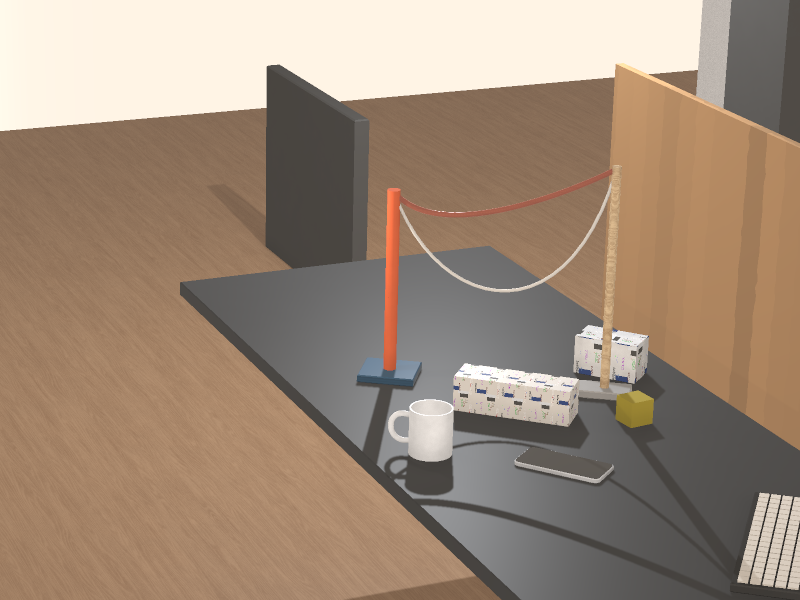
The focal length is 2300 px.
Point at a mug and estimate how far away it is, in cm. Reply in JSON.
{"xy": [427, 430], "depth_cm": 391.1}
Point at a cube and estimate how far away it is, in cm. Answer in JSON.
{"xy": [634, 409], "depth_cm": 408.3}
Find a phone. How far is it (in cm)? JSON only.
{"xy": [564, 465], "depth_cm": 390.7}
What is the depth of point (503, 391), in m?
4.108
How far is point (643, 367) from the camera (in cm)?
433.0
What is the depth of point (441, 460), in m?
3.934
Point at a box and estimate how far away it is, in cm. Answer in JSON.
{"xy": [516, 394], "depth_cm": 410.2}
